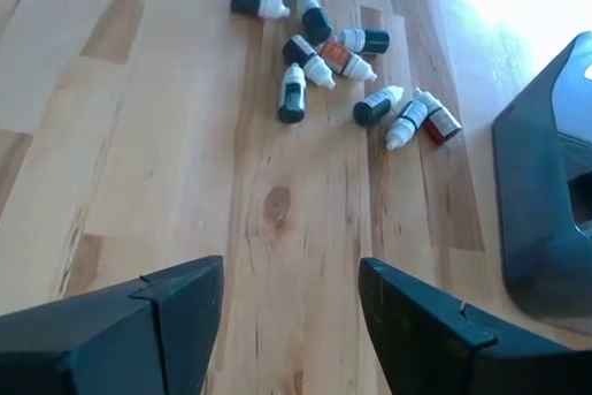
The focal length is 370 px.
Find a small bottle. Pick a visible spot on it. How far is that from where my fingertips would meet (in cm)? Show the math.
Where the fingertips would meet: pixel (297, 271), depth ≈ 10.9 cm
Small bottle: pixel (298, 52), depth ≈ 28.0 cm
Ahead = object depth - fingertip depth = 28.0 - 10.9 = 17.1 cm
Right of the fingertips ≈ 1.8 cm
Down from the fingertips ≈ -13.5 cm
Straight-line distance = sqrt(ahead^2 + right^2 + down^2) = sqrt(17.1^2 + 1.8^2 + (-13.5)^2) = 21.9 cm
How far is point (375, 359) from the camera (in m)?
0.214
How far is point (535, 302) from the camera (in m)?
0.238
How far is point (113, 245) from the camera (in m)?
0.208
